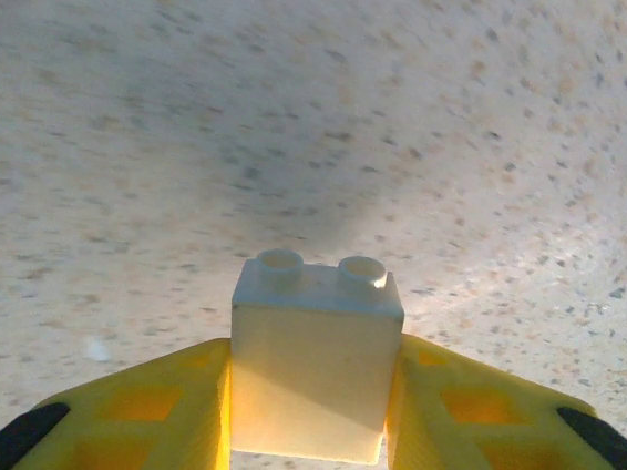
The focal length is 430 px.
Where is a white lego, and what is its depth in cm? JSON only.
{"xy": [317, 328], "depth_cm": 7.8}
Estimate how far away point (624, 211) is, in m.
0.126
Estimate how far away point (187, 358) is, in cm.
7.8
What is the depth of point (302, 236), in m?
0.132
